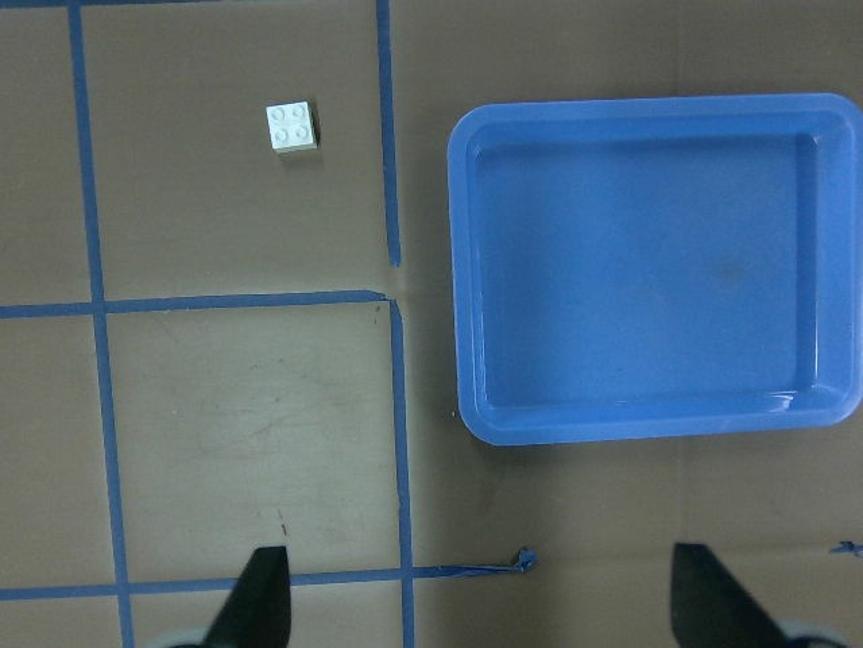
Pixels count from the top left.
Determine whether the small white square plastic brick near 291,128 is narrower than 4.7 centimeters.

yes

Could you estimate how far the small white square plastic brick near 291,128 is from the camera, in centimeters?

The small white square plastic brick near 291,128 sits about 48.9 centimeters away.

